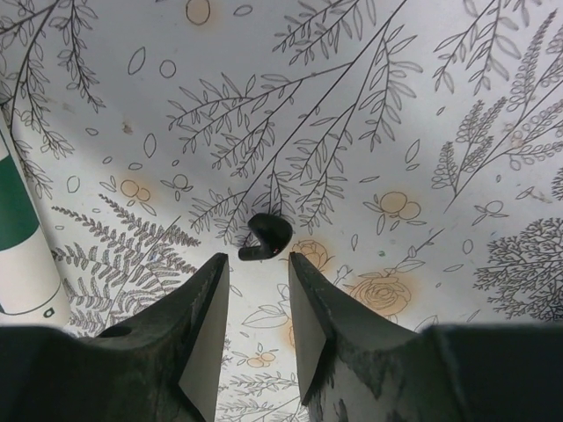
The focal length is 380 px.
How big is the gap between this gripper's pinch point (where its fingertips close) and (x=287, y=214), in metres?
0.02

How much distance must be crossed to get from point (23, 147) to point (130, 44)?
2.80 inches

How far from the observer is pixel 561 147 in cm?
13.1

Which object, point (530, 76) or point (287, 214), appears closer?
point (530, 76)

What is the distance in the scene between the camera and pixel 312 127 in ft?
0.45

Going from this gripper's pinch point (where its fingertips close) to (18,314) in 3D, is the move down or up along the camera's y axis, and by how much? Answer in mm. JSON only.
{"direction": "down", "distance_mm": 29}

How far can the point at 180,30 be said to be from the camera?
123mm

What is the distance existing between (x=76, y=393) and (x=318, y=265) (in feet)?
0.46

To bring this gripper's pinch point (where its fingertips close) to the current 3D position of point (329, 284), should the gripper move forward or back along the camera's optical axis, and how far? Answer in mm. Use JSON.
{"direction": "back", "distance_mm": 38}

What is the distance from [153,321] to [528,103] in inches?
5.07

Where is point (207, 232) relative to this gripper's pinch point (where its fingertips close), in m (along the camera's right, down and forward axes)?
(-0.024, -0.010, 0.020)

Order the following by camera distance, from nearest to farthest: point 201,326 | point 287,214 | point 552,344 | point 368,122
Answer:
point 552,344 < point 201,326 < point 368,122 < point 287,214

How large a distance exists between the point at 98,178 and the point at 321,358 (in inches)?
5.01

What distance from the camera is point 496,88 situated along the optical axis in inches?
4.85

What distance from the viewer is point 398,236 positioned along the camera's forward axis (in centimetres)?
15.9

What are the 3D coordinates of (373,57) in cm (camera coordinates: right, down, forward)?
(2.9, -4.8, 12.2)

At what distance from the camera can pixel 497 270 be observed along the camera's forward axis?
0.16 m

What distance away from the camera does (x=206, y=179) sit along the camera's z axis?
0.15 metres

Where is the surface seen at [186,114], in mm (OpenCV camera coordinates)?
(-35, -36, 139)

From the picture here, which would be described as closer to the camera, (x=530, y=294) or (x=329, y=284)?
(x=329, y=284)

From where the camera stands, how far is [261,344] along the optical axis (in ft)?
0.69

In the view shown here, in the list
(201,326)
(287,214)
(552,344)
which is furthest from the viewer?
(287,214)

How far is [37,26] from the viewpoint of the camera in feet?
0.42

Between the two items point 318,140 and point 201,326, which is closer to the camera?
point 201,326

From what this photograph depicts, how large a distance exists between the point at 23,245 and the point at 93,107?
70 millimetres

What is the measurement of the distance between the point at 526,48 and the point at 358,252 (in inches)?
3.60

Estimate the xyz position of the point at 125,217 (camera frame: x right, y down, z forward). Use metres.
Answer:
(-0.071, 0.003, 0.170)
